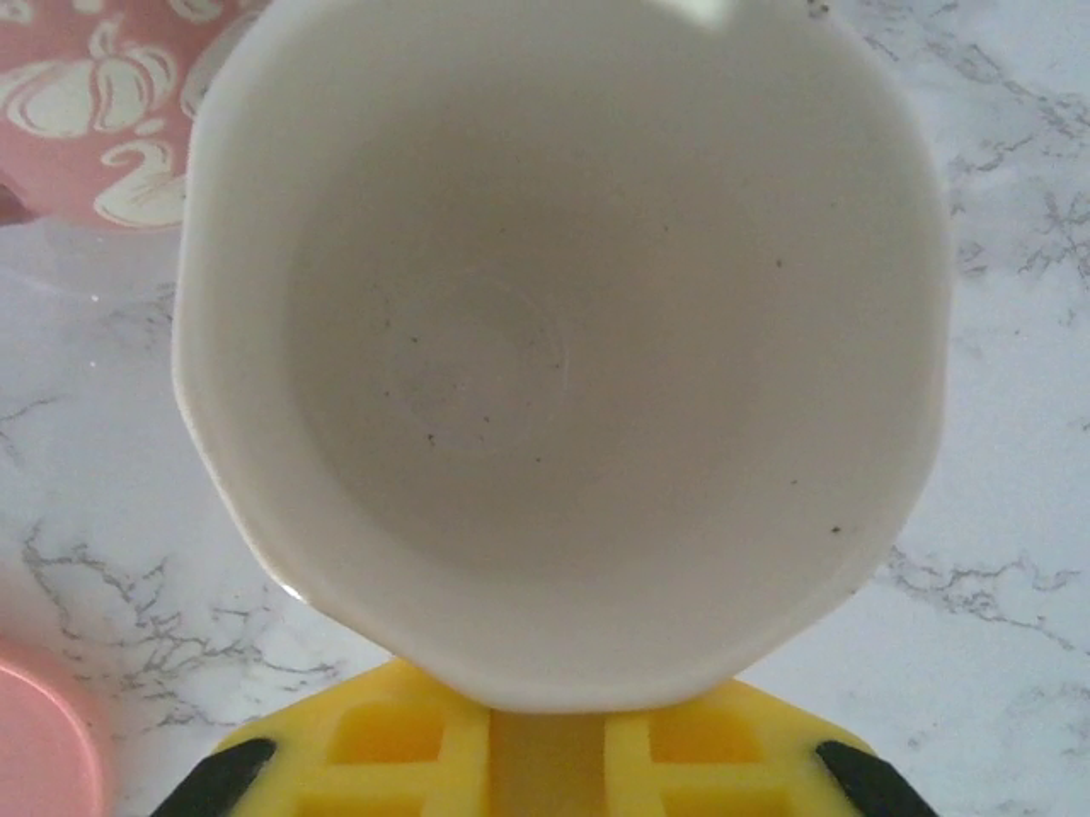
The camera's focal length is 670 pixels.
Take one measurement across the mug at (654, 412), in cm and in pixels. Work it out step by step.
True size: about 7.8 cm
Edges: (178, 400), (941, 420)
Size in pixels = sqrt((941 - 178)^2 + (420 - 400)^2) = 763 px
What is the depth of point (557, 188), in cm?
10.6
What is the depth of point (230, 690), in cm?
16.1
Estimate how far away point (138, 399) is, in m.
0.16
